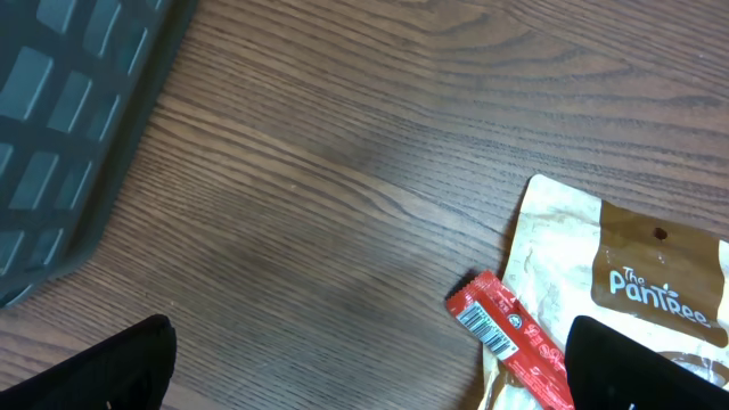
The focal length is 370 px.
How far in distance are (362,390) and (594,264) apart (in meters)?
0.149

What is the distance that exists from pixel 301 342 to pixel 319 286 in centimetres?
3.5

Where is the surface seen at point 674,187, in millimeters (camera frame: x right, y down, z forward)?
(186, -11, 220)

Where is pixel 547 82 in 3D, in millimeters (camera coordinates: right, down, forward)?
(111, -76, 226)

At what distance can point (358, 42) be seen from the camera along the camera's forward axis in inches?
9.05

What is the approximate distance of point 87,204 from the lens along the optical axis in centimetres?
20.2

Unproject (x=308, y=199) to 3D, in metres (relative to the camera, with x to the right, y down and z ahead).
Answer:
(-0.035, -0.004, 0.225)

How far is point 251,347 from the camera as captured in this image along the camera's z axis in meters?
0.221

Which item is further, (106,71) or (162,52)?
(162,52)

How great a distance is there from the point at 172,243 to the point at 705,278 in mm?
306

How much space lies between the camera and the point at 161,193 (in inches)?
8.95

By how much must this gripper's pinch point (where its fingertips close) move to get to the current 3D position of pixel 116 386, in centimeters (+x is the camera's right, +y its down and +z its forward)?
(-4.7, 0.1, -2.4)

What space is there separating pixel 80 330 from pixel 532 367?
26.5cm

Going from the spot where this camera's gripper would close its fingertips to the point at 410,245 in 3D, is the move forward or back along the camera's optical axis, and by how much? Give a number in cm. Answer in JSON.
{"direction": "forward", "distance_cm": 12.6}

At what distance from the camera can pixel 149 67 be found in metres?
0.209

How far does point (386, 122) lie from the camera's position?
226 millimetres

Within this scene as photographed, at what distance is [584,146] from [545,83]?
4.5 centimetres

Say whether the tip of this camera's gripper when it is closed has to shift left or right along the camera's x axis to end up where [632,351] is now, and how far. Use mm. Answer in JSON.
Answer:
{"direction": "right", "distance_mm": 56}

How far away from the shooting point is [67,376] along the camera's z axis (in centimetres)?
6.1

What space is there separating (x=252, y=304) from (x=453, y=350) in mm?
123

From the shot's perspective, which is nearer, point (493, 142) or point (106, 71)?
point (106, 71)

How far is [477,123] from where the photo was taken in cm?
22.5

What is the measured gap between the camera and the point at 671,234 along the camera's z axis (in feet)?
0.698

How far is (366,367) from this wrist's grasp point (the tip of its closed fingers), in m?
0.137
